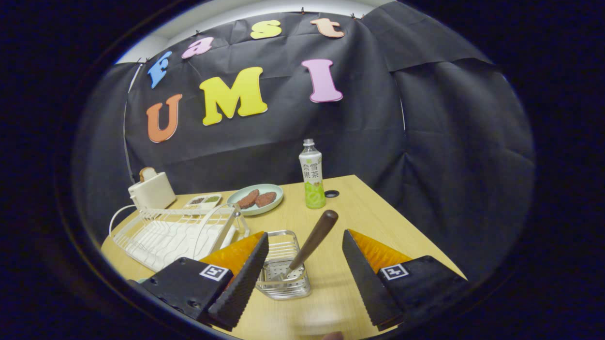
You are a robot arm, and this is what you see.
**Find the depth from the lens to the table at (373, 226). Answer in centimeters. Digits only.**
29.0

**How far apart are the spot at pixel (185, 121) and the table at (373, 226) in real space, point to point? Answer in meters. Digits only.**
0.966

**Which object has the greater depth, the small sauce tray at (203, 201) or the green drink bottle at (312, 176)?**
small sauce tray

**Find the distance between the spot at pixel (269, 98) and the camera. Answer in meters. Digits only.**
0.657

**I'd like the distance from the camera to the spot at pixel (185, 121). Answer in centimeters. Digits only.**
62.6

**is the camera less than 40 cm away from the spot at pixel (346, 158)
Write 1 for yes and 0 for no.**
0

